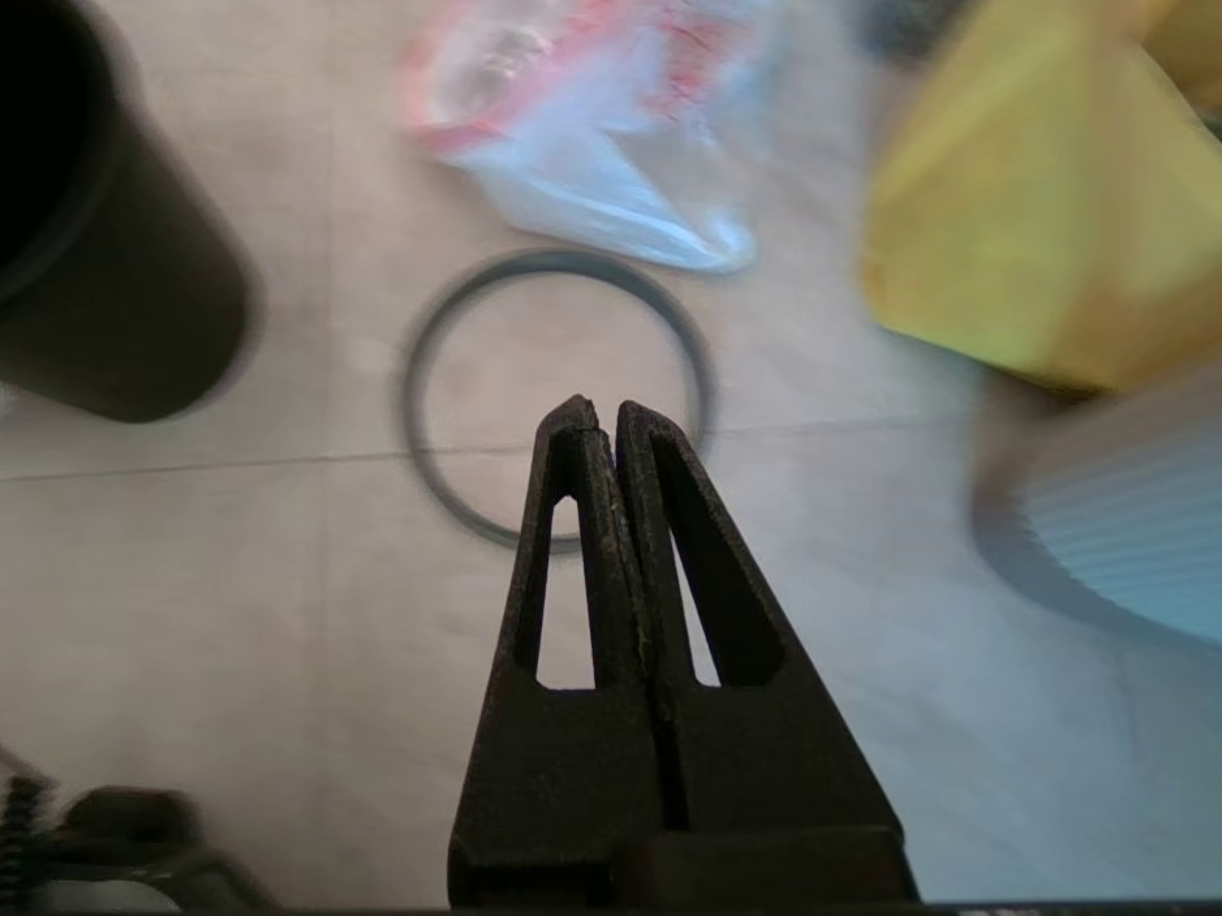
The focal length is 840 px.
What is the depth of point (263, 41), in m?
0.769
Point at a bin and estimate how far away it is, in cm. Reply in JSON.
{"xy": [140, 300], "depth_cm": 54.3}
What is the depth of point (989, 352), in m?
0.594
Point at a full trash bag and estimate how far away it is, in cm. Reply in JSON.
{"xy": [607, 146], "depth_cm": 61.1}
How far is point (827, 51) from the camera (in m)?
0.730
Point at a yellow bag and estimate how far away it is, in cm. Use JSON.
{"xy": [1050, 236], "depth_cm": 51.9}
